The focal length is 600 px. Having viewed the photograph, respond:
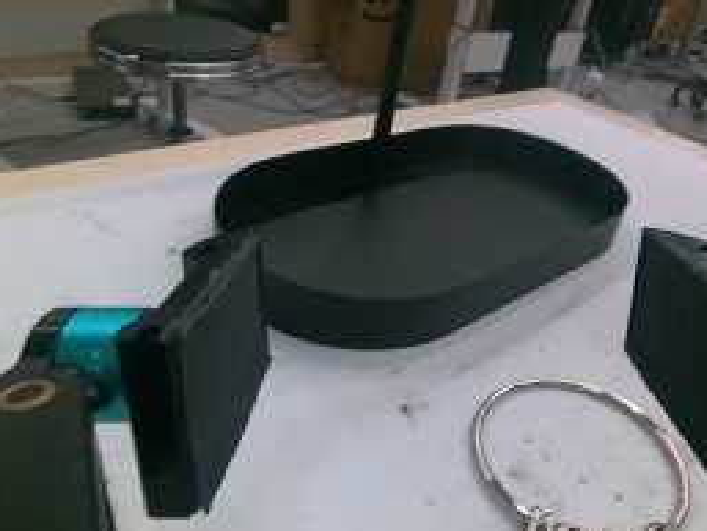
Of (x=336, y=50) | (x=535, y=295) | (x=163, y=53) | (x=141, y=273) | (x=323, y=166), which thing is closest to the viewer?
(x=141, y=273)

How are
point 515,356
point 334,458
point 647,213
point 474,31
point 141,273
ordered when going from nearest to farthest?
point 334,458 → point 515,356 → point 141,273 → point 647,213 → point 474,31

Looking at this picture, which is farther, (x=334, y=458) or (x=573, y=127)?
(x=573, y=127)

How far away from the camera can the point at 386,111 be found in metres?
0.387

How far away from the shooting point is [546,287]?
33.9cm

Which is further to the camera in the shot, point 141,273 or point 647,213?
point 647,213

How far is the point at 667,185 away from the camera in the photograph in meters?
0.497

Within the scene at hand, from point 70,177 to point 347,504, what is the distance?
282 mm

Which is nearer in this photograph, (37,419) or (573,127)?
(37,419)

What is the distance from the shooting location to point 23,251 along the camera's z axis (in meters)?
0.311

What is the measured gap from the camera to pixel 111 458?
0.215m

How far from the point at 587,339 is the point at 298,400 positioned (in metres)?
0.155

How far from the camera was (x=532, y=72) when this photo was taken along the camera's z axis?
1.420m

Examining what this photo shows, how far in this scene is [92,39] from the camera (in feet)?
3.525

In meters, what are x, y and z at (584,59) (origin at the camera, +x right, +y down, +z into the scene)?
(1.450, -1.292, 3.626)

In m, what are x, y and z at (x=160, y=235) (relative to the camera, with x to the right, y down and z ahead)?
(-0.105, -0.017, 0.338)

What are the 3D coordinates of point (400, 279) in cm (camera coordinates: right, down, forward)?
(2.6, 0.7, 32.8)

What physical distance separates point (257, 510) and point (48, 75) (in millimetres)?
2455

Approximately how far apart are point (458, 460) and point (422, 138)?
0.277m

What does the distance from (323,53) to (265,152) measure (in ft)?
8.323

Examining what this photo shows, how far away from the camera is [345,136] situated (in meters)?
0.527

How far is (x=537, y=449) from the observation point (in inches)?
9.37

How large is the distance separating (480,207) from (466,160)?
0.073 metres
